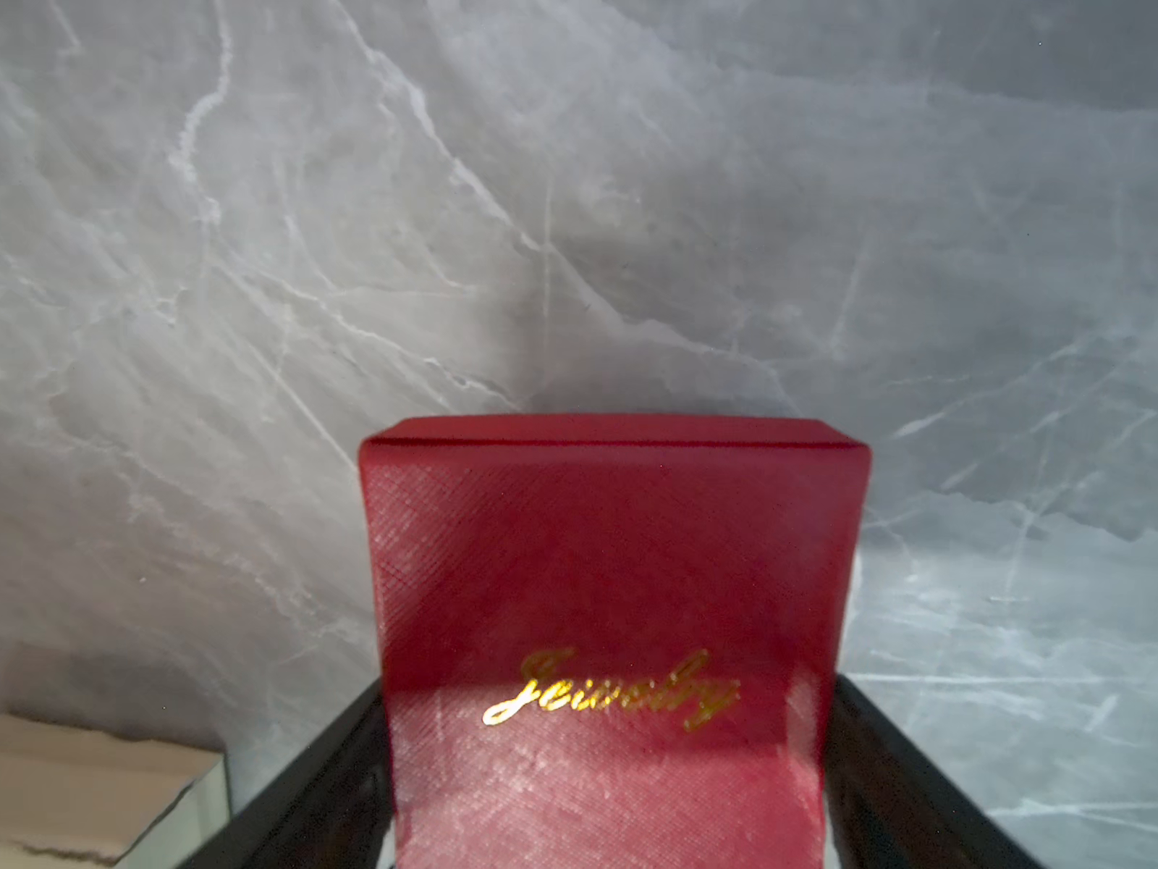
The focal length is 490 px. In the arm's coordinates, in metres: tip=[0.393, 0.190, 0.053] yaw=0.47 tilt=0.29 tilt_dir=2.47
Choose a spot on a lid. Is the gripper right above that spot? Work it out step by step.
Lid: at (607, 585)
Spot straight below the gripper: (613, 702)
Error right in the picture ~ 0.000 m
Error up in the picture ~ 0.029 m
Picture right, in the arm's axes = (cos(yaw), sin(yaw)) = (cos(0.47), sin(0.47)) = (0.892, 0.453)
Picture up, in the arm's axes = (-sin(yaw), cos(yaw)) = (-0.453, 0.892)
Move = error right * picture right + error up * picture up = 0.000 * (0.892, 0.453) + 0.029 * (-0.453, 0.892) = (-0.013, 0.026) m
Goal = tip + move = (0.393, 0.190) + (-0.013, 0.026) = (0.380, 0.216) m
Distance to move = sqrt((-0.013)**2 + 0.026**2) = 0.029 m
Lined up (within 0.02 m)? 0.029 >= 0.02, so no
